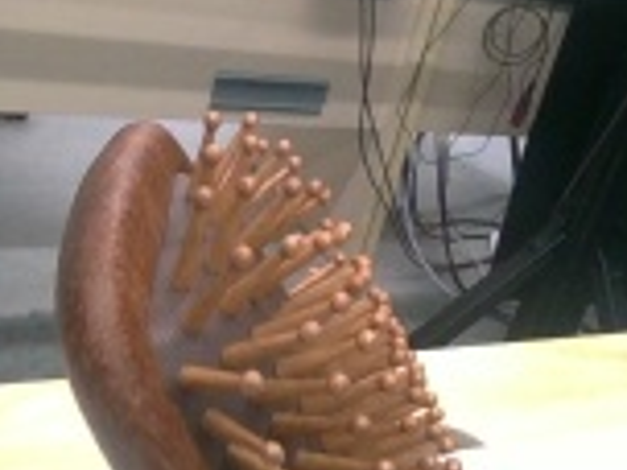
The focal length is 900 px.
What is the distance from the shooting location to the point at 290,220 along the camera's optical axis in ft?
0.44

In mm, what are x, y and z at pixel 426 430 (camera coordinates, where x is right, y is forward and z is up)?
(18, 142, -31)

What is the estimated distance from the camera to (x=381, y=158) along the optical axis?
64.95 inches

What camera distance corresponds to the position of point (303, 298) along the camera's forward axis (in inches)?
5.03

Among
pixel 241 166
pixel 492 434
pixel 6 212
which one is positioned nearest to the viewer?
pixel 241 166

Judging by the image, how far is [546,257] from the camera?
142.9 cm

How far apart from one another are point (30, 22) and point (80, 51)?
0.283 ft

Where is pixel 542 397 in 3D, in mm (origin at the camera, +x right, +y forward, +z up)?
(126, 504, -90)

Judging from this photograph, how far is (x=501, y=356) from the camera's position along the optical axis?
0.54 m

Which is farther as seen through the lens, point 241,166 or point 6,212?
point 6,212

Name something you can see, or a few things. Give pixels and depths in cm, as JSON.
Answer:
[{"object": "brush", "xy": [228, 397], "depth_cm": 11.7}]

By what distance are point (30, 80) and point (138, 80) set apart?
165 millimetres

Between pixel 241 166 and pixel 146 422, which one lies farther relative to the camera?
pixel 241 166

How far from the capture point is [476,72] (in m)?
1.61

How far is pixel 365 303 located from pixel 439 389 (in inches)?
14.45

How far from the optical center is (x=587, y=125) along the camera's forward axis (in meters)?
1.43

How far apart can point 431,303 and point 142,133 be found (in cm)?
162.4

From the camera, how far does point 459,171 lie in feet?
6.66
